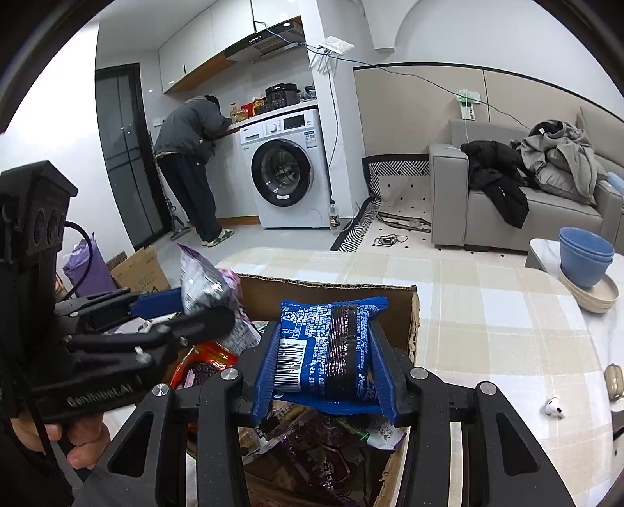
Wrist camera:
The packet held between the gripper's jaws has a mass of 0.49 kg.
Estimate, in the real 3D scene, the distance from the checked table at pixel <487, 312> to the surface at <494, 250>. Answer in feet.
Approximately 4.1 ft.
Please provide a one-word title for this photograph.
Gripping
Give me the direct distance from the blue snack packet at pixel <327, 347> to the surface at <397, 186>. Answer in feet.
That's roughly 7.0 ft.
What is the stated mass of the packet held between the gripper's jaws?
The stated mass of the packet is 0.49 kg.
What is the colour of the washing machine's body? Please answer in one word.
White
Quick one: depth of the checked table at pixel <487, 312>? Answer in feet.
Around 0.9 ft.
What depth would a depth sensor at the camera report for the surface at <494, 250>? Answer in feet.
It's 4.0 ft away.
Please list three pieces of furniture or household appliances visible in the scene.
Sofa, table, washing machine
